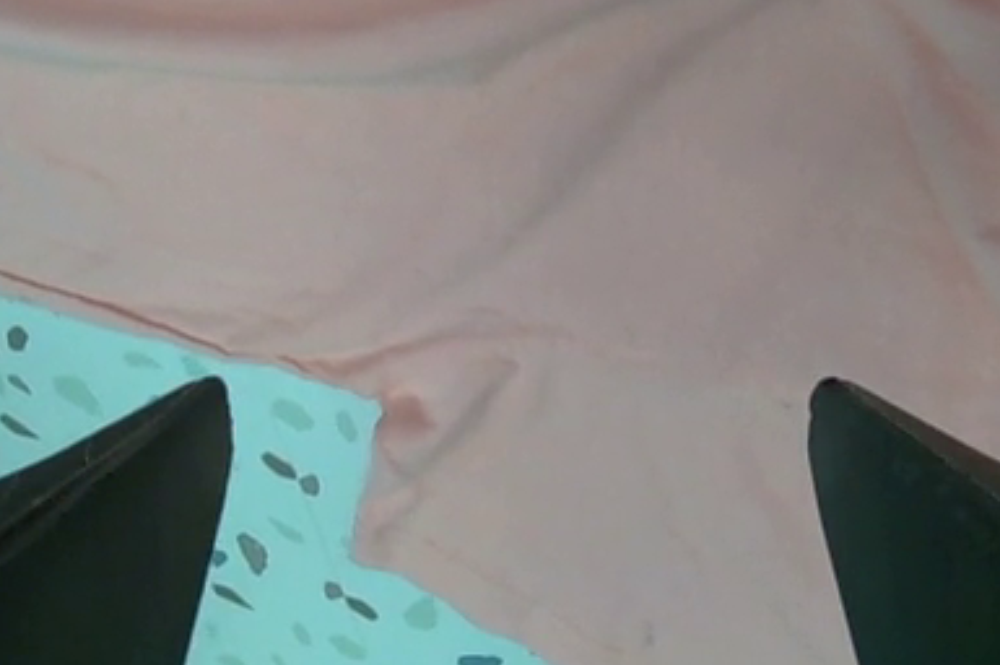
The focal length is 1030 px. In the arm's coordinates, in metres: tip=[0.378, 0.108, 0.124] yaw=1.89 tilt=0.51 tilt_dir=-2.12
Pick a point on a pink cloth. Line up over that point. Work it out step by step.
Pink cloth: pixel (567, 45)
Where the gripper would land: (684, 141)
Error right in the image ≈ -0.028 m
Error up in the image ≈ 0.021 m
Image right, in the arm's axes = (cos(yaw), sin(yaw)) = (cos(1.89), sin(1.89)) = (-0.314, 0.949)
Image up, in the arm's axes = (-sin(yaw), cos(yaw)) = (-0.949, -0.314)
Move = error right · image right + error up · image up = -0.028 · (-0.314, 0.949) + 0.021 · (-0.949, -0.314) = (-0.011, -0.033) m
Target = tip + move = (0.378, 0.108) + (-0.011, -0.033) = (0.367, 0.075) m
Distance to move = √((-0.011)² + (-0.033)²) = 0.035 m
Lined up before moving (within 0.02 m)? 0.035 ≥ 0.02, so no
